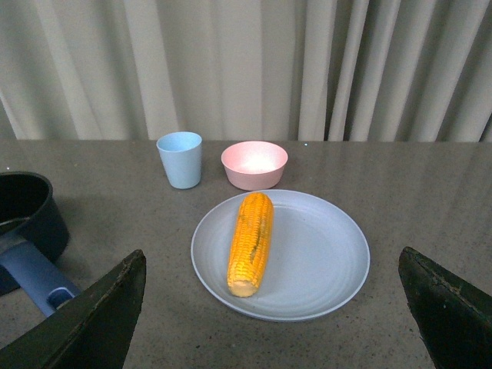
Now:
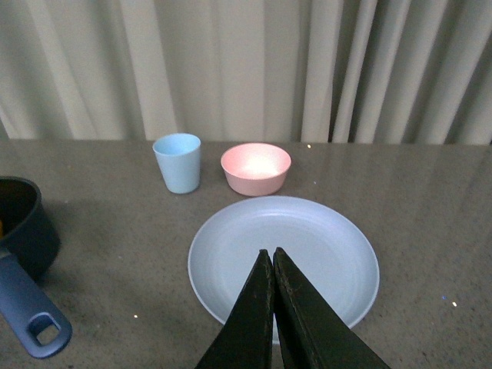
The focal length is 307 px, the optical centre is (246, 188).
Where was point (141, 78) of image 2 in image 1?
[145, 80]
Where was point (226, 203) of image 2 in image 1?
[226, 197]
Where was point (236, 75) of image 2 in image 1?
[235, 77]
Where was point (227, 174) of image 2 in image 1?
[228, 170]
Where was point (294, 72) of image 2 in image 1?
[290, 73]
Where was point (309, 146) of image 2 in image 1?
[306, 144]
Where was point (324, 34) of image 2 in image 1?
[318, 37]
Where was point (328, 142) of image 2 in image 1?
[324, 140]
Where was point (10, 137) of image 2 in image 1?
[17, 137]
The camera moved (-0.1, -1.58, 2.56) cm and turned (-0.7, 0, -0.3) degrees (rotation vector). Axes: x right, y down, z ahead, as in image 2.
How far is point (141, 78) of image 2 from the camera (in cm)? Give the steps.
In image 1: (145, 80)
Lens distortion: small
Without the rotation = (145, 80) rotated by (0.7, 0, 0.3) degrees = (145, 75)
Shift in x = 145 - 141 = 4 px, too small to triangulate
Depth ≈ 62.7 cm
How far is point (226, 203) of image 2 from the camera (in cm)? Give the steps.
In image 1: (226, 197)
Lens distortion: small
Without the rotation = (226, 197) rotated by (0.7, 0, 0.3) degrees = (226, 193)
Shift in y = 193 - 203 = -10 px
Pixels from centre = 193 - 188 = 5 px
Depth = (focal length * move down - pixels from centre * move ahead) / shift = (307 * (-1.58) - 5 * 2.56) / (-10) = (-485.06 - 12.8) / (-10) = -497.86 / (-10) = 49.8 cm
